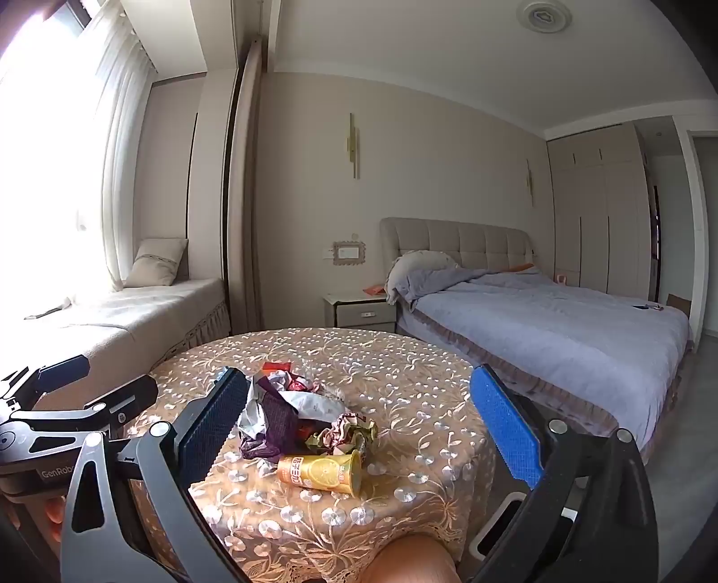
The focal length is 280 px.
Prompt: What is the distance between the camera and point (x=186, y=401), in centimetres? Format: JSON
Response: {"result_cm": 41}

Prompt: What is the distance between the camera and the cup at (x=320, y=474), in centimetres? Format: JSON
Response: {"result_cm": 24}

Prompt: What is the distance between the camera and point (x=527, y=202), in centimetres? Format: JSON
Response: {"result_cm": 278}

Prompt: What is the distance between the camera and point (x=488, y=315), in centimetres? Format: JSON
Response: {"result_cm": 122}

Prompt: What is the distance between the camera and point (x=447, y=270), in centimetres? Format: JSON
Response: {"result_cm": 203}

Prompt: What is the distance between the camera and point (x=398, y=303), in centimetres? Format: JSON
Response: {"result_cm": 200}

